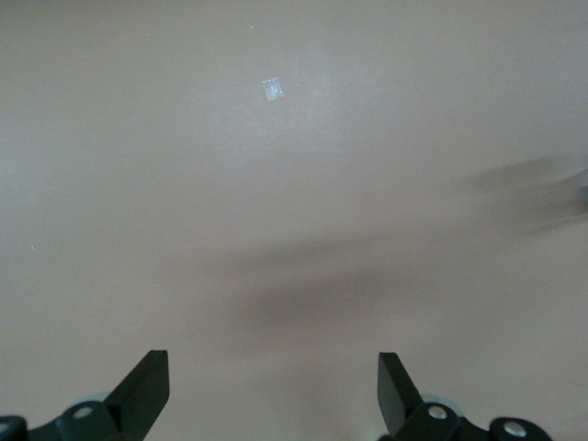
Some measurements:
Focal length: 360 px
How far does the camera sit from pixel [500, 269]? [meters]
0.587 m.
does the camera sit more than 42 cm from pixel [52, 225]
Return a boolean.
True
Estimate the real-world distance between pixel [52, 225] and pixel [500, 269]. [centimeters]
74.4 cm.
